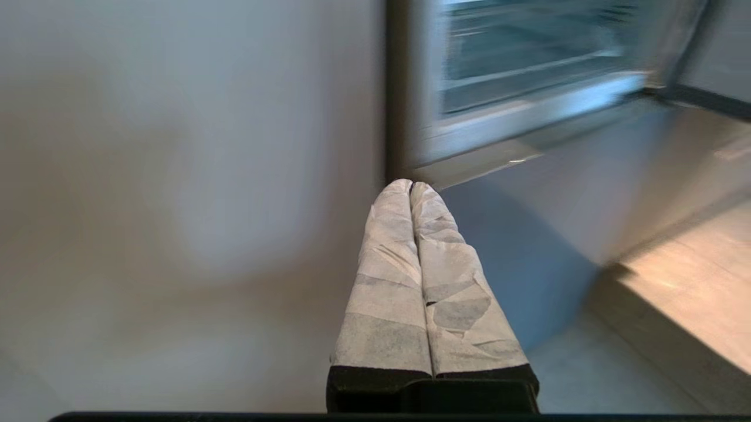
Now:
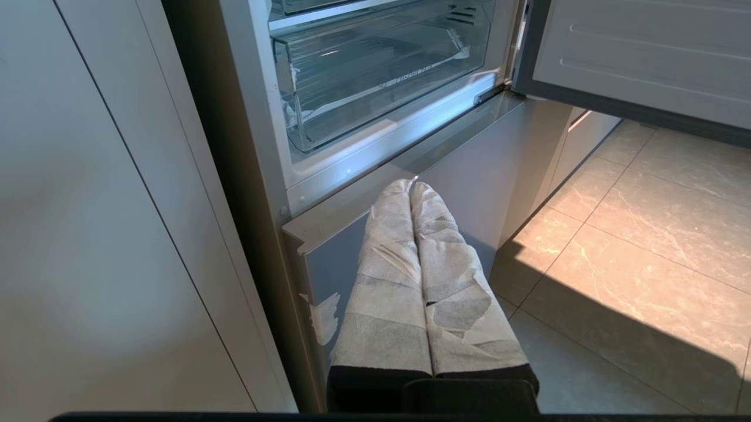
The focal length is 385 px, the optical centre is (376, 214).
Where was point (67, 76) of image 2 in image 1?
[309, 20]
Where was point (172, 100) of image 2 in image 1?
[364, 49]
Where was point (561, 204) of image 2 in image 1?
[692, 239]
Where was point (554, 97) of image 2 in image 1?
[705, 105]
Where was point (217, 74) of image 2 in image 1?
[397, 35]
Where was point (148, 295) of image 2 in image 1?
[309, 200]
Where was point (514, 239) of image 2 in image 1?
[625, 263]
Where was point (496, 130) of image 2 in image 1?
[630, 131]
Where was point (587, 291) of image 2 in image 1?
[705, 337]
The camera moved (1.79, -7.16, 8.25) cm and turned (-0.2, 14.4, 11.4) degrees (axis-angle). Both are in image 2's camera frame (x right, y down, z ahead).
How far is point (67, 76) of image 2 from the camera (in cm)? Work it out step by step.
Same point in image 1: (309, 20)
Lens distortion: small
Corrected for the turn = (309, 20) rotated by (0.2, -14.4, -11.4) degrees = (160, 29)
Disparity in x = 160 - 67 = 93 px
Pixels from centre = 160 - 376 = -216 px
Depth = (focal length * move right - pixels from centre * move ahead) / disparity = (385 * 1.79 - (-216) * 8.25) / 93 = (689.15 - (-1782)) / 93 = 2471.15 / 93 = 26.6 cm
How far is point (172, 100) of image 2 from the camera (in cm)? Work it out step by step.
Same point in image 1: (364, 49)
Lens distortion: small
Corrected for the turn = (364, 49) rotated by (0.2, -14.4, -11.4) degrees = (230, 55)
Disparity in x = 230 - 172 = 58 px
Pixels from centre = 230 - 376 = -146 px
Depth = (focal length * move right - pixels from centre * move ahead) / disparity = (385 * 1.79 - (-146) * 8.25) / 58 = (689.15 - (-1204.5)) / 58 = 1893.65 / 58 = 32.6 cm
